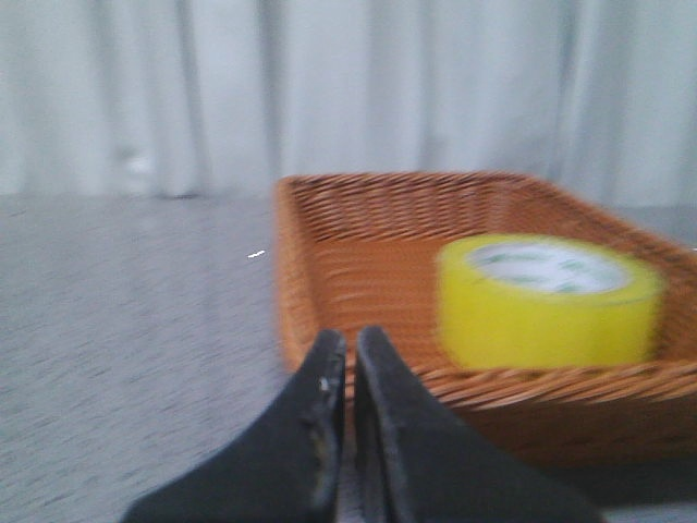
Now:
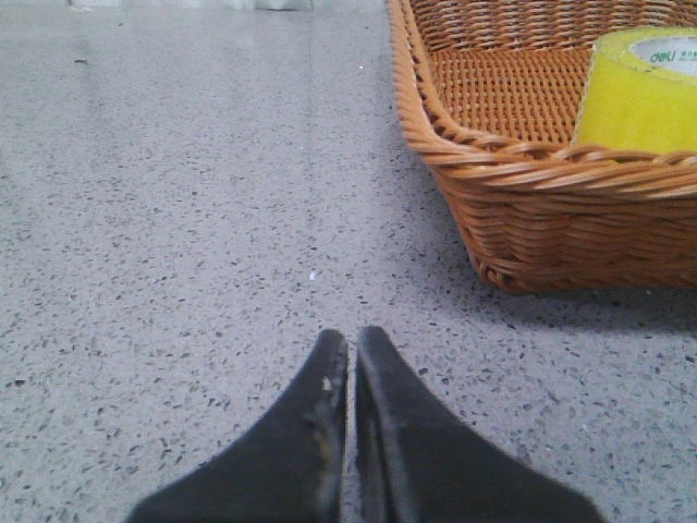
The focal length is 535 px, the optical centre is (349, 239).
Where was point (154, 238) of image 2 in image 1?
[34, 456]
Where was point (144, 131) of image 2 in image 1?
[32, 332]
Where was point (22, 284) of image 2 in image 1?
out of view
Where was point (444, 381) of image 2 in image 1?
out of view
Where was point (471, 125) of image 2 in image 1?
[349, 314]
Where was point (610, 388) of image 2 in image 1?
out of view
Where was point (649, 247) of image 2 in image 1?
hidden
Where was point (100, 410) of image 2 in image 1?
out of view
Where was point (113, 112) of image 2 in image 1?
[1, 312]
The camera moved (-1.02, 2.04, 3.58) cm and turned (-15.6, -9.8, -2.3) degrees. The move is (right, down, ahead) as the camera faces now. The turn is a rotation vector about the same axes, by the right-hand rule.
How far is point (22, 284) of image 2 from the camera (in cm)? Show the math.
Same point in image 1: out of view, so can't triangulate
Estimated depth ≈ 20.9 cm
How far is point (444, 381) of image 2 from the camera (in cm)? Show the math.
Same point in image 1: out of view, so can't triangulate
Estimated depth ≈ 16.8 cm
